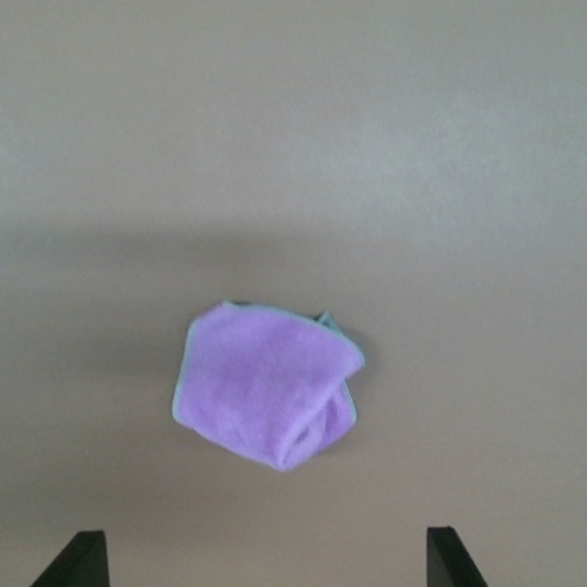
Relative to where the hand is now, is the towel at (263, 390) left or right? left
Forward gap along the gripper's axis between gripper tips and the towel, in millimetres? 316
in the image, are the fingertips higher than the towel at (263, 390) no
